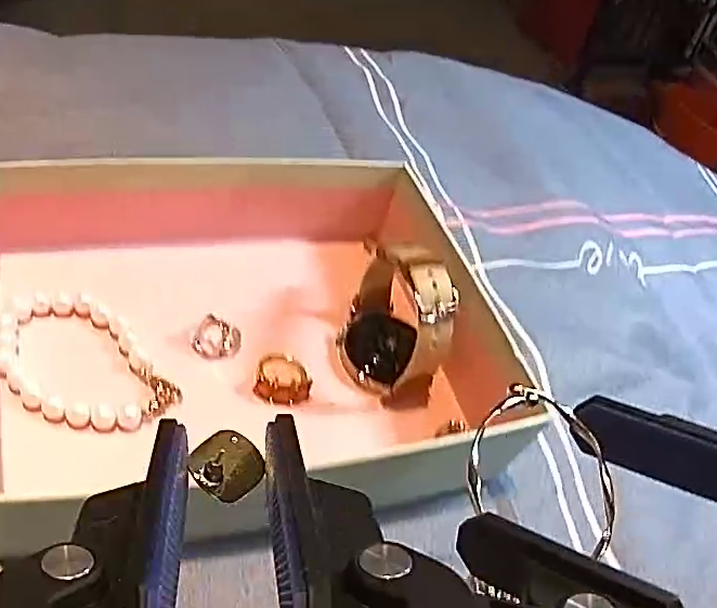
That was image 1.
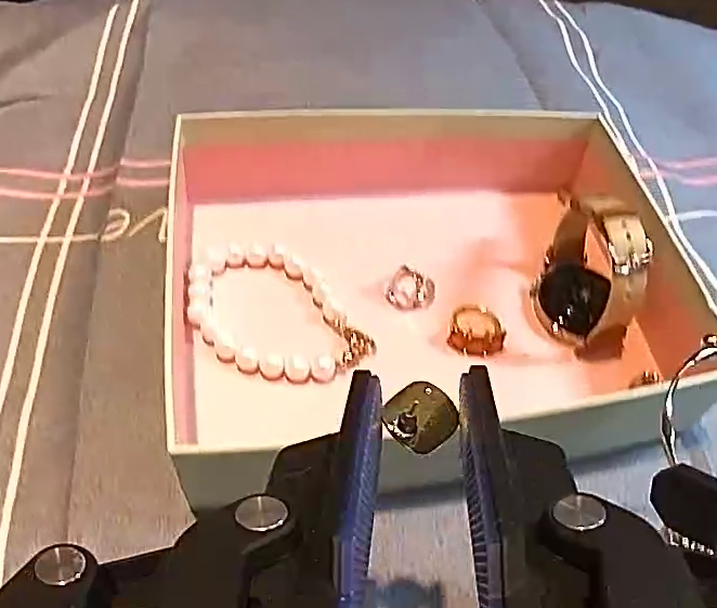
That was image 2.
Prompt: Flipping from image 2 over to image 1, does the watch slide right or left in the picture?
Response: left

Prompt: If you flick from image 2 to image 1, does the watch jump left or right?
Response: left

